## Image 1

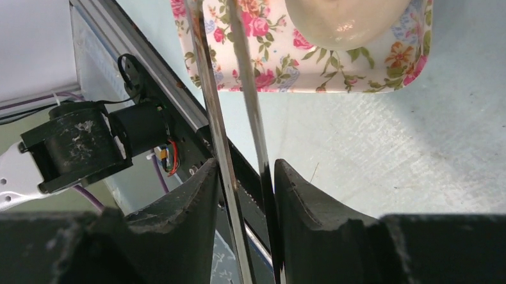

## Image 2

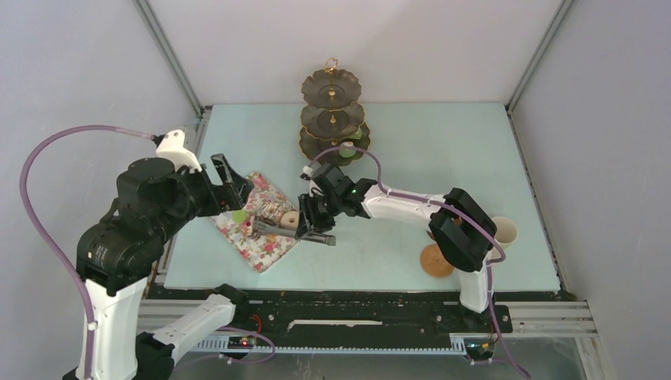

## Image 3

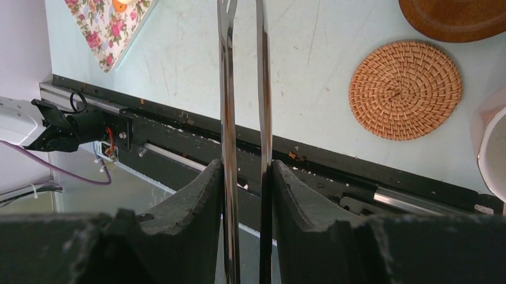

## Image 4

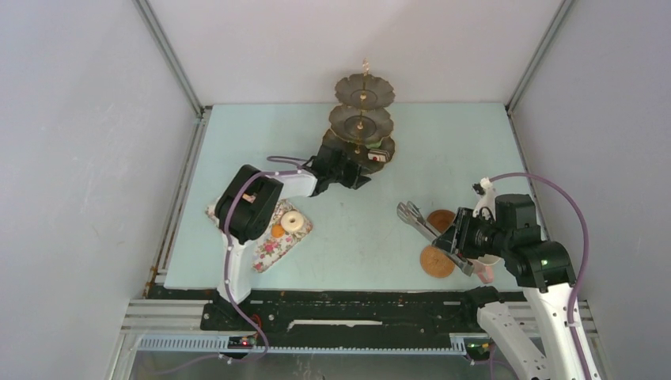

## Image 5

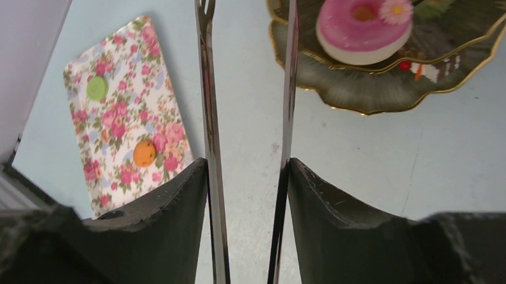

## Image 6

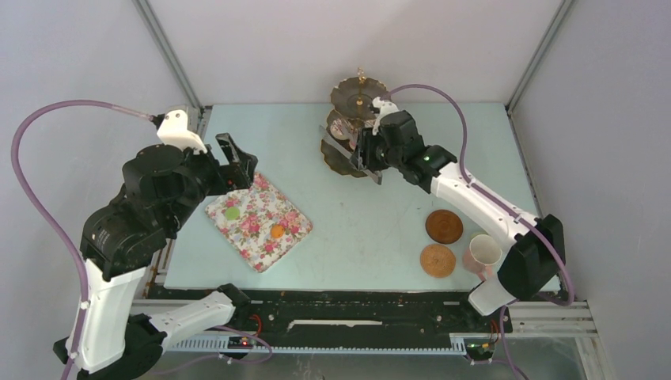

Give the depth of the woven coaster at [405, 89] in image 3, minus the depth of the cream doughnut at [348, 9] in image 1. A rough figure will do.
0.14 m

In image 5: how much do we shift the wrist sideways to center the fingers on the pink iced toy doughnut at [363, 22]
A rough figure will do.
Right by 0.08 m

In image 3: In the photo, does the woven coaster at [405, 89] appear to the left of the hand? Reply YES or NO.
NO

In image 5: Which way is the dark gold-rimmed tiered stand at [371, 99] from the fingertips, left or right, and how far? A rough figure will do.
Right by 0.14 m

